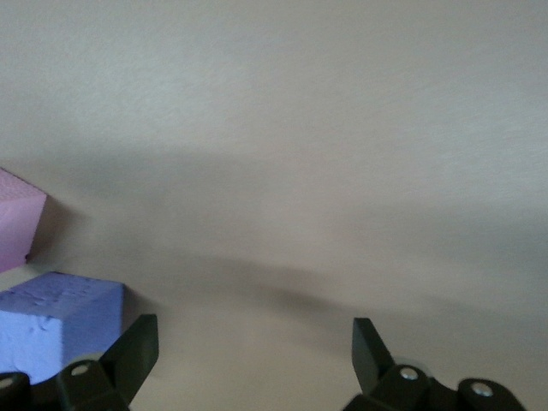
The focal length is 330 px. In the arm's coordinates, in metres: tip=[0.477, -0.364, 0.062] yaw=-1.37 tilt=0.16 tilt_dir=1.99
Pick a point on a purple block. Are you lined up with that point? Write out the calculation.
Purple block: pixel (21, 200)
Spot straight below the gripper: (276, 286)
Offset right in the image ≈ -0.175 m
Offset up in the image ≈ 0.064 m
Image right, in the arm's axes = (cos(yaw), sin(yaw)) = (cos(-1.37), sin(-1.37)) = (0.199, -0.980)
Image up, in the arm's axes = (-sin(yaw), cos(yaw)) = (0.980, 0.199)
Move = offset right * image right + offset up * image up = -0.175 * (0.199, -0.980) + 0.064 * (0.980, 0.199) = (0.028, 0.184) m
Target = tip + move = (0.477, -0.364) + (0.028, 0.184) = (0.505, -0.180) m
Length of the move = sqrt(0.028^2 + 0.184^2) = 0.186 m
Lined up (within 0.02 m)? 0.186 >= 0.02, so no
